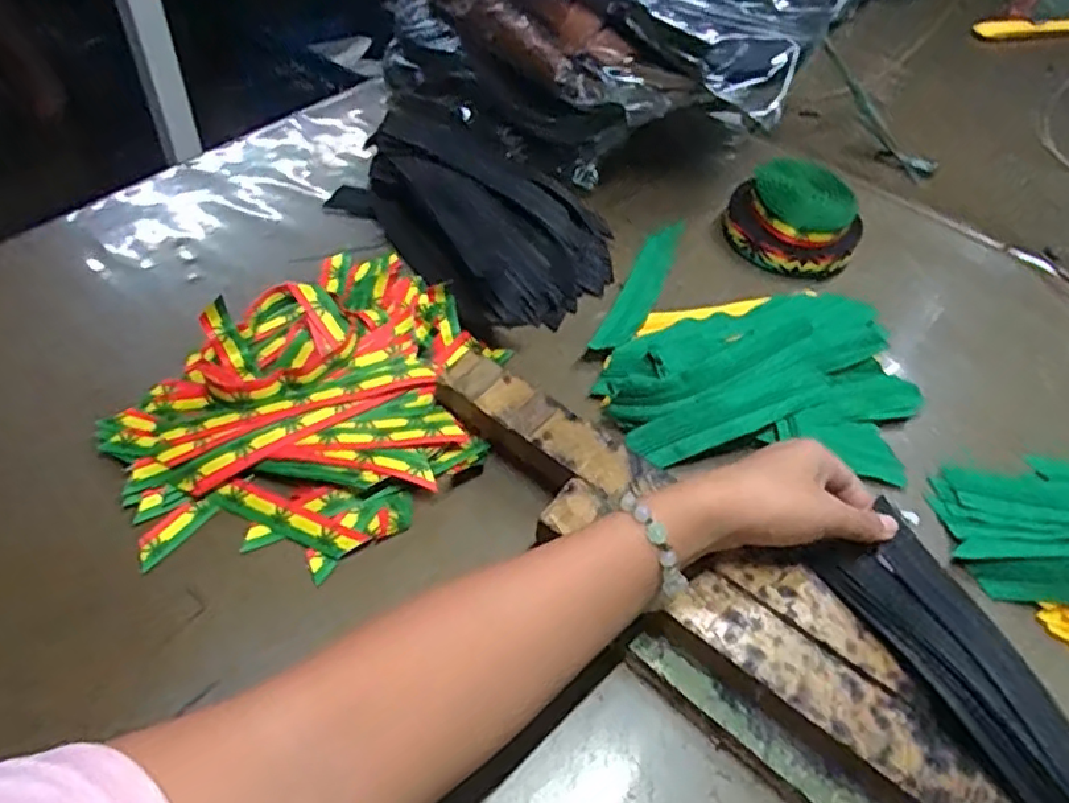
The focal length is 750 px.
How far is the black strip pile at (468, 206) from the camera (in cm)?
63.0
